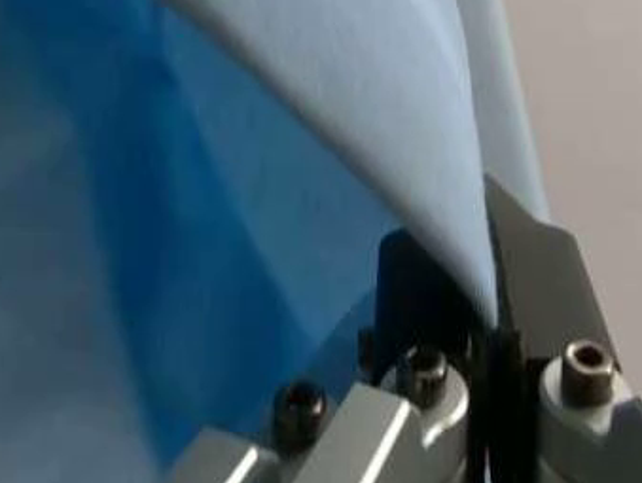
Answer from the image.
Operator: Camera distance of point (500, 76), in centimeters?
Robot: 76.1 cm
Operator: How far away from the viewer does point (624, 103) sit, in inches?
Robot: 34.2 in
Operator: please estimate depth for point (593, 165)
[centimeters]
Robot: 84.2 cm
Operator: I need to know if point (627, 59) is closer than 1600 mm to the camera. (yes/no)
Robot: Yes
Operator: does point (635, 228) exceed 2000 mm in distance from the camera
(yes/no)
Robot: No
